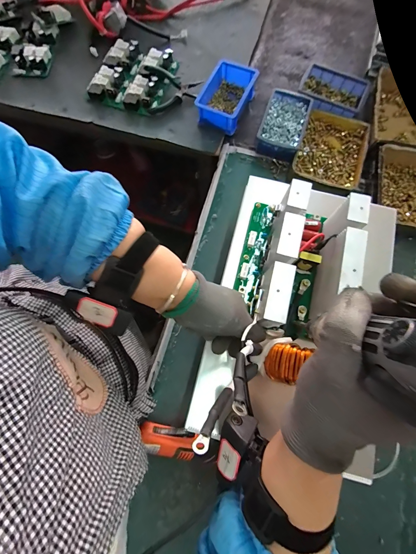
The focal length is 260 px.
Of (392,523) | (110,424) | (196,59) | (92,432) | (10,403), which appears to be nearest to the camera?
(10,403)

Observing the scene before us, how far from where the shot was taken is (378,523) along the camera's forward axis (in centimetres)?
40.9

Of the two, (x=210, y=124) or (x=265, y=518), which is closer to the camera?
(x=265, y=518)

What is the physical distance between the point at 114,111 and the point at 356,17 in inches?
28.19

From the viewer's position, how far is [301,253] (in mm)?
361

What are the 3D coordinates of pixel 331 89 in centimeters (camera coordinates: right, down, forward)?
(29.5, -44.8, 62.3)

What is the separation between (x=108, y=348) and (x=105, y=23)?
825 mm

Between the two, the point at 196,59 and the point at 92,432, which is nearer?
the point at 92,432

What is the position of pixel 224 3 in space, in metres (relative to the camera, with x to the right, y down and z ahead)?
(0.047, -0.770, 0.735)

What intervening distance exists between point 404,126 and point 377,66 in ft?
0.56

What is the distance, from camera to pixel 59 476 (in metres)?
0.17

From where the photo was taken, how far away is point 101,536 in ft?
0.59

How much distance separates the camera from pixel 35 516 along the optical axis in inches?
6.00

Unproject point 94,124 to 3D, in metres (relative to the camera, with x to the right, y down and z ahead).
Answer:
(-0.276, -0.370, 0.633)

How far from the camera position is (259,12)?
28.90 inches

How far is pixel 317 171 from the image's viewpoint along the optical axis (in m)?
0.58

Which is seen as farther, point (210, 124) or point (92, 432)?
point (210, 124)

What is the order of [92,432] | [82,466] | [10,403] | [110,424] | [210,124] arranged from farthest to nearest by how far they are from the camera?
[210,124], [110,424], [92,432], [82,466], [10,403]

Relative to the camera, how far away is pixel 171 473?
44.1 centimetres

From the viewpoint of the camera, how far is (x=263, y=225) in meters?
0.41

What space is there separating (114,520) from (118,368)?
0.18 metres

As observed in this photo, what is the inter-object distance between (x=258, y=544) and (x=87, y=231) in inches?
11.14

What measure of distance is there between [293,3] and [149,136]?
0.60 meters
